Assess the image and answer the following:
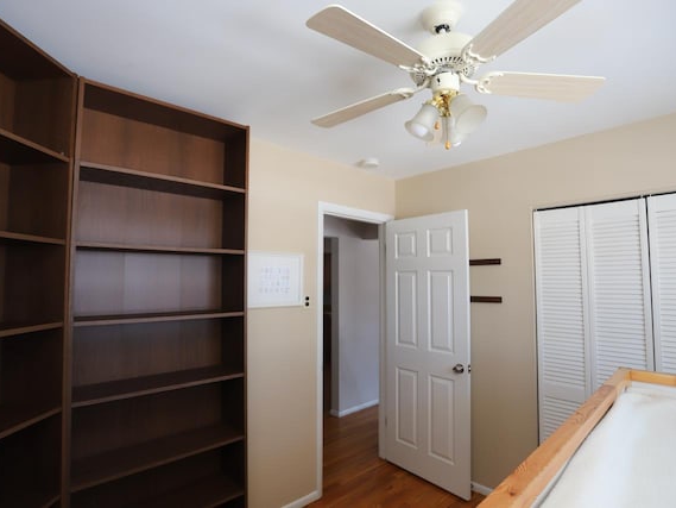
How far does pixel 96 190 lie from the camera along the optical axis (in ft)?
5.60

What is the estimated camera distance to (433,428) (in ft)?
8.96

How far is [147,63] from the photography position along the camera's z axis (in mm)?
1517

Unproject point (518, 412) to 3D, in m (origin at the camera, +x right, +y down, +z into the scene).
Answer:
(1.20, 1.05, 2.48)

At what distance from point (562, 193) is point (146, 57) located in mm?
2410

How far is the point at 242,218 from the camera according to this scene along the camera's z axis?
1.92 m

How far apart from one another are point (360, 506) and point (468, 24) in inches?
108

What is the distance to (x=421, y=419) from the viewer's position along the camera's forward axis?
281cm

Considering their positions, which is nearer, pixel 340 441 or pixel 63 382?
pixel 63 382

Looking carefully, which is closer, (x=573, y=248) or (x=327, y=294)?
(x=573, y=248)

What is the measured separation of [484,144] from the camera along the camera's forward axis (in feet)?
8.04

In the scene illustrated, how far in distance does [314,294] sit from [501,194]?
1505 mm

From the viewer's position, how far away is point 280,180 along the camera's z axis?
2.46m

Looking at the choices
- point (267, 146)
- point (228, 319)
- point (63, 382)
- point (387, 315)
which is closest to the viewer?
point (63, 382)

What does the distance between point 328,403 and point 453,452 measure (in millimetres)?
1938

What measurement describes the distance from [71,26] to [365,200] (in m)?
2.13

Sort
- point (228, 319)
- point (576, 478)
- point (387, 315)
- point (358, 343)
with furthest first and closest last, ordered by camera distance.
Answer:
point (358, 343), point (387, 315), point (228, 319), point (576, 478)

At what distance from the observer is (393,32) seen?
1.30m

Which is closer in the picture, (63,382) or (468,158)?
(63,382)

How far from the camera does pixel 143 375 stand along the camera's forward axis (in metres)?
1.78

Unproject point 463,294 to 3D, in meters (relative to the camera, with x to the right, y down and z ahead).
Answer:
(0.87, 0.28, 2.58)

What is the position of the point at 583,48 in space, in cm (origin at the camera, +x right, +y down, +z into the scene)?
(93, -78, 142)

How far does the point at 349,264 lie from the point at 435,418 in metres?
2.00
